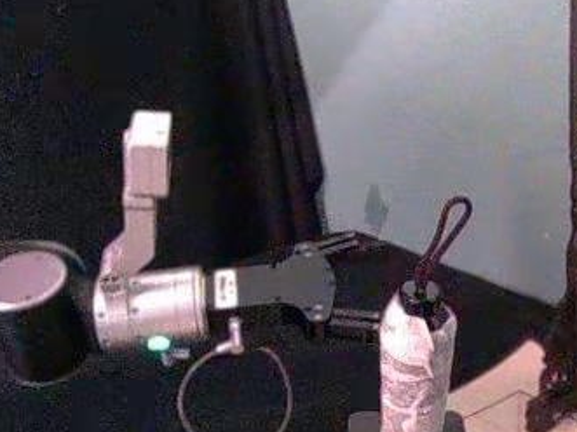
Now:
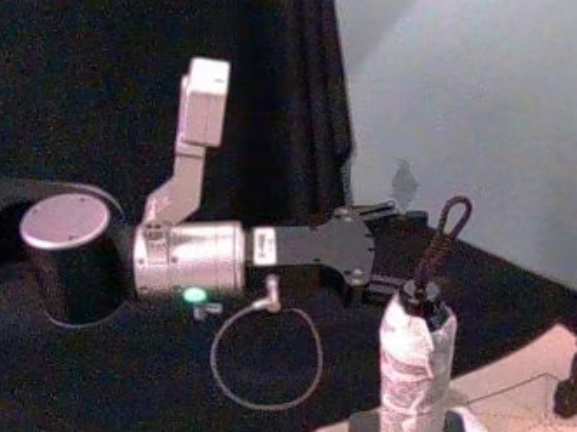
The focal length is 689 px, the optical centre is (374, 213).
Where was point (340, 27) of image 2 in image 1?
[300, 58]
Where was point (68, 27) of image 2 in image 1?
[27, 79]
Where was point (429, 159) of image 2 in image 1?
[396, 183]
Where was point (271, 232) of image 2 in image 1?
[231, 274]
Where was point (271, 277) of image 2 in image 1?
[233, 320]
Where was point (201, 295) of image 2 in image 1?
[164, 343]
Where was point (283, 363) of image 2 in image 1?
[257, 401]
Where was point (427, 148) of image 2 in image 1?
[394, 173]
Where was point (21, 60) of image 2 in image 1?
out of view
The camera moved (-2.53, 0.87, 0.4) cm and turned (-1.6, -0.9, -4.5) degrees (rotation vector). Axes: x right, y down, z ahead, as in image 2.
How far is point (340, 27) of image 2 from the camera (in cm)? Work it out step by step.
Match in image 1: (300, 58)
Lens distortion: small
With the camera's turn undone = (300, 58) rotated by (1.6, 0.9, 4.5) degrees = (324, 33)
Parallax in x = 324 - 340 = -16 px
Pixels from centre = 324 - 374 = -50 px
Depth = (focal length * move right - pixels from centre * move ahead) / parallax = (689 * (-2.53) - (-50) * 0.4) / (-16) = (-1743.17 - (-20)) / (-16) = -1723.17 / (-16) = 107.7 cm
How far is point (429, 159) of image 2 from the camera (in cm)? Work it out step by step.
Match in image 1: (396, 183)
Lens distortion: small
With the camera's turn undone = (396, 183) rotated by (1.6, 0.9, 4.5) degrees = (410, 166)
Parallax in x = 410 - 429 = -19 px
Pixels from centre = 410 - 374 = 36 px
Depth = (focal length * move right - pixels from centre * move ahead) / parallax = (689 * (-2.53) - 36 * 0.4) / (-19) = (-1743.17 - 14.4) / (-19) = -1757.57 / (-19) = 92.5 cm
